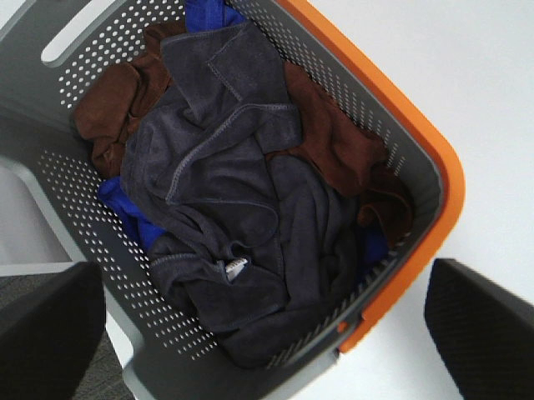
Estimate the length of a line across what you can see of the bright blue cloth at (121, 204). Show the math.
Physical size ≈ 8.6 cm
Endpoints: (102, 181), (153, 241)
Size in pixels = √((153 - 102)² + (241 - 181)²) = 79 px
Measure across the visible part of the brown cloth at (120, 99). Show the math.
Physical size ≈ 16.5 cm
Endpoints: (92, 150), (164, 22)
Size in pixels = √((164 - 92)² + (150 - 22)²) = 147 px
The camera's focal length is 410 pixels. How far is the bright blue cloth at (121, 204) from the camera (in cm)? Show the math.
Distance = focal length · physical size / size in pixels = 410 · 8.6 / 79 = 44.6 cm
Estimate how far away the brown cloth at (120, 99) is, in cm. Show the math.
Distance = focal length · physical size / size in pixels = 410 · 16.5 / 147 = 46.0 cm
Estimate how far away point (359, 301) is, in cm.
29.1
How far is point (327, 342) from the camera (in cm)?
26.3
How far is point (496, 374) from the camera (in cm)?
9.0
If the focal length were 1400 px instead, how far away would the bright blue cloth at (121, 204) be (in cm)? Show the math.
Distance = focal length · physical size / size in pixels = 1400 · 8.6 / 79 = 152.4 cm
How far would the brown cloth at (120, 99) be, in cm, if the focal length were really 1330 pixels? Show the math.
Distance = focal length · physical size / size in pixels = 1330 · 16.5 / 147 = 149.3 cm
